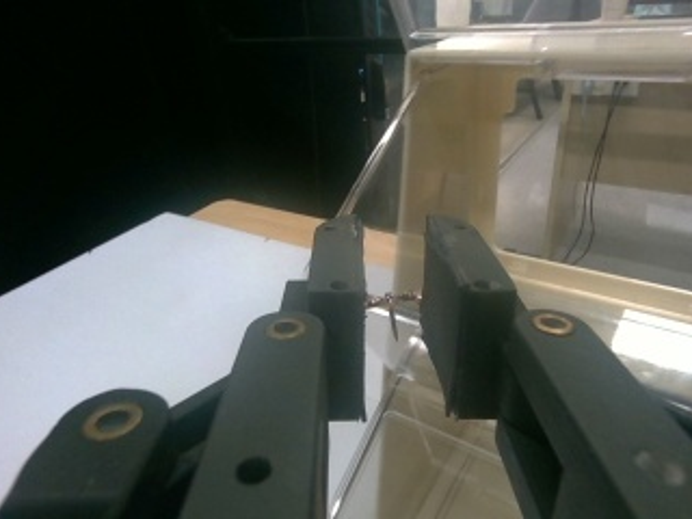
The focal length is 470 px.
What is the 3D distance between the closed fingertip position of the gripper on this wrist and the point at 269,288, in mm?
397

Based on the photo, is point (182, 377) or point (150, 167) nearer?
point (182, 377)

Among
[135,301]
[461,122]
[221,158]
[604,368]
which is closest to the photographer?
[604,368]

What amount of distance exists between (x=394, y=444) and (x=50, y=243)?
1.210 m

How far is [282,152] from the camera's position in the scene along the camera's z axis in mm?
1559

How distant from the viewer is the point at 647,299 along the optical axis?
21.9 cm

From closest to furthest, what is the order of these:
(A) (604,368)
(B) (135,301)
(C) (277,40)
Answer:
1. (A) (604,368)
2. (B) (135,301)
3. (C) (277,40)

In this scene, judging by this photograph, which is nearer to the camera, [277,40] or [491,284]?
[491,284]

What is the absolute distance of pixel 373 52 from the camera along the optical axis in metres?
1.326

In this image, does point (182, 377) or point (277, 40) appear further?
point (277, 40)

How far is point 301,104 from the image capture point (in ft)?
4.807

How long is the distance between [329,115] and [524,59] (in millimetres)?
1376

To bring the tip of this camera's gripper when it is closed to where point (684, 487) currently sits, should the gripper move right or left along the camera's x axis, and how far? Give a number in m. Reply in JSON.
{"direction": "right", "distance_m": 0.022}

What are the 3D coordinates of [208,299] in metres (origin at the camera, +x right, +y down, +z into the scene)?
(-0.143, 0.042, 0.495)

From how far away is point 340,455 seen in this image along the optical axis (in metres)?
0.317

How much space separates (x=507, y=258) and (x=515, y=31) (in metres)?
0.130

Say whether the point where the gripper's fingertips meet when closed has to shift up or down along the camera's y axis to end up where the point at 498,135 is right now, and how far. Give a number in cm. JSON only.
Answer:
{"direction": "up", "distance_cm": 6.7}

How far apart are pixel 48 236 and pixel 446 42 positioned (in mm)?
1255

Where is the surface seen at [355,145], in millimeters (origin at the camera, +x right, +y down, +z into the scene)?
(32, -360, 1488)

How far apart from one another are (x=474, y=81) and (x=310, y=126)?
1343 millimetres

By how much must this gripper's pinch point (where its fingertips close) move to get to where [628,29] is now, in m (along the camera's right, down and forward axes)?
(0.069, -0.073, 0.020)

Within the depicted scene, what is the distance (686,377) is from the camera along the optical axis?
0.615 feet

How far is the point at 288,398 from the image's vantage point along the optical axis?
0.195 ft

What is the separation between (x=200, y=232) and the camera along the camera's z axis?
2.083 ft

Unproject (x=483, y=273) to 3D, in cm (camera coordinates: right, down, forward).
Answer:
(2.5, 0.2, 8.3)

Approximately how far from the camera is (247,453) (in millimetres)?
52

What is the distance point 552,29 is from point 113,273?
55.0cm
